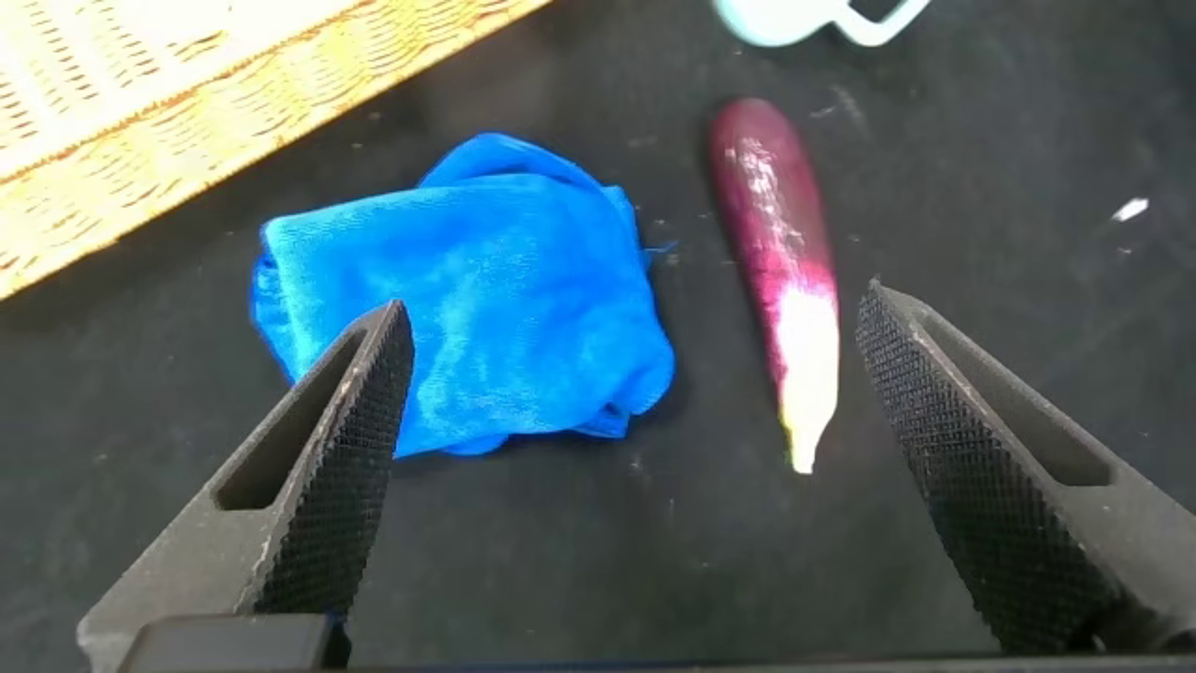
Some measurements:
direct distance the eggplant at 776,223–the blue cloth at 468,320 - 14.0 centimetres
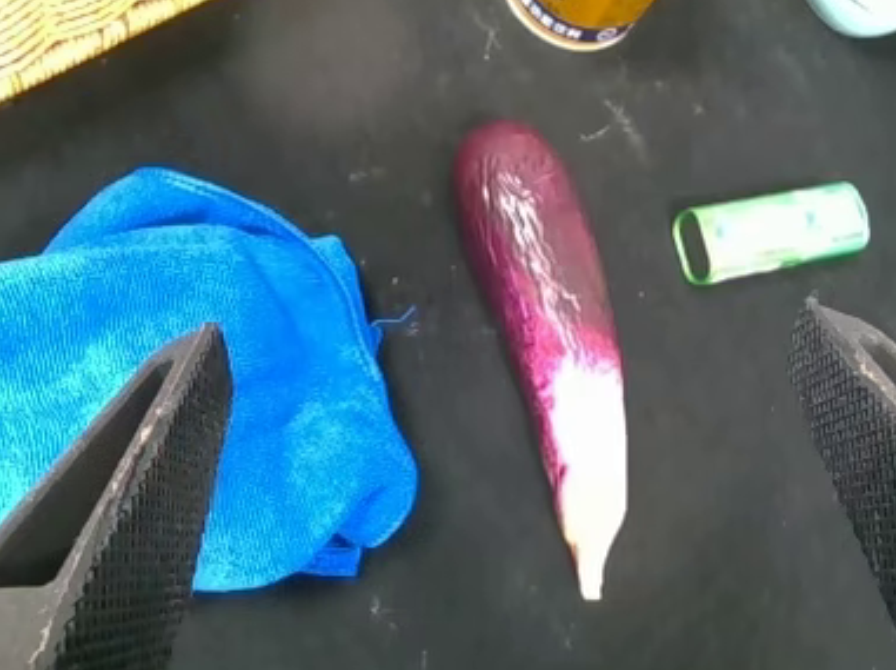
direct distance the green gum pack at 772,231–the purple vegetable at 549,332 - 12.2 centimetres
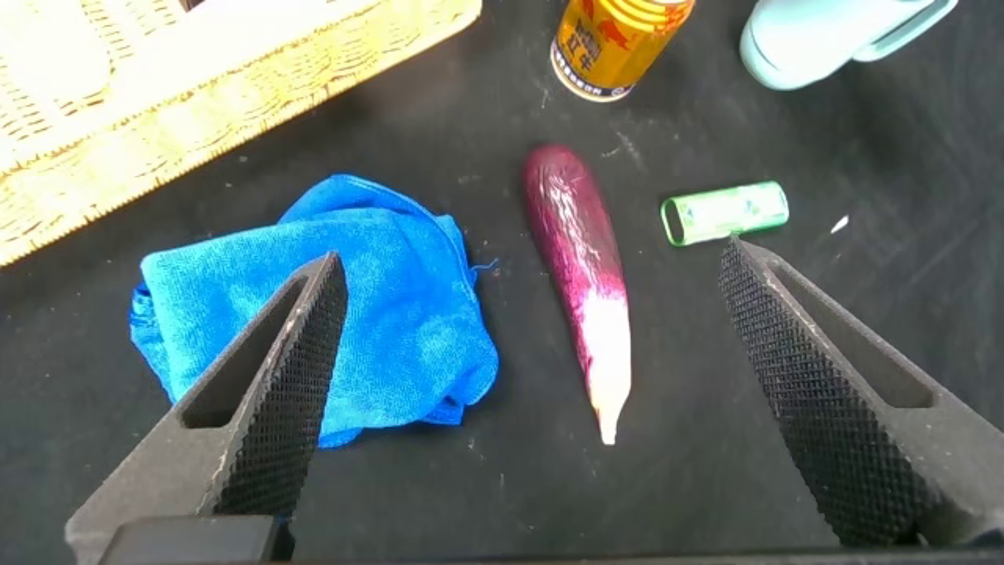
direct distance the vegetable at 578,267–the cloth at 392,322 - 10.5 centimetres
